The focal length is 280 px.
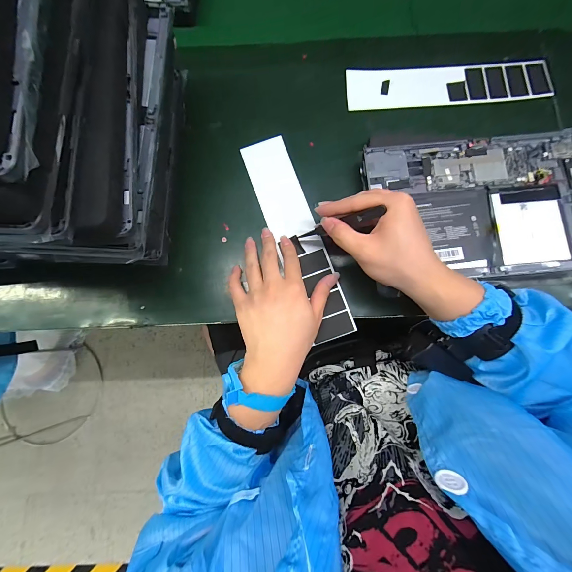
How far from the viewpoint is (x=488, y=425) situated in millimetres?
207

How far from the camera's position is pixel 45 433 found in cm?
97.1

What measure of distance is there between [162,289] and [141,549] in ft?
1.182

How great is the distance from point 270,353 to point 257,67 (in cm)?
38.0

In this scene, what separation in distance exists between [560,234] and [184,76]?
19.65 inches

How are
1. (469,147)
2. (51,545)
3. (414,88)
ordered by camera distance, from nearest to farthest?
1. (469,147)
2. (414,88)
3. (51,545)

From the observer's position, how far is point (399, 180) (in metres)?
0.328

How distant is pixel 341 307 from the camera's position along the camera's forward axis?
1.086ft

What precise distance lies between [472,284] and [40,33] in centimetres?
36.1

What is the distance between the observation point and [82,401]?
3.323 ft

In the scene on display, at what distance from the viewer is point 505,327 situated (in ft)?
0.841

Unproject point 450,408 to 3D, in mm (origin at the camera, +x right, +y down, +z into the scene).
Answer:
(142, 106, 241)

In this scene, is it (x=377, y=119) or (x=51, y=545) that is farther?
(x=51, y=545)

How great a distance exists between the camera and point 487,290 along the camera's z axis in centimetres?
26.4

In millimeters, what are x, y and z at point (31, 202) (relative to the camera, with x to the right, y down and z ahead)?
(-135, -44, 147)

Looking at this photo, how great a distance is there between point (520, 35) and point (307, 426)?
599 millimetres

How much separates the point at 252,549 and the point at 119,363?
3.423 ft

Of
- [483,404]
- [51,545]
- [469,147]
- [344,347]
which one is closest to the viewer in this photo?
[483,404]

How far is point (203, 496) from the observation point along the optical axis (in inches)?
11.18

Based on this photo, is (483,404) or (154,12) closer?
(483,404)

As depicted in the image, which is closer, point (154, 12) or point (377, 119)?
point (154, 12)

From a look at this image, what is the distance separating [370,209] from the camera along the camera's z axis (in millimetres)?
259

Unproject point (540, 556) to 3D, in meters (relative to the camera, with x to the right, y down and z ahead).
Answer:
(0.127, 0.135, 0.139)
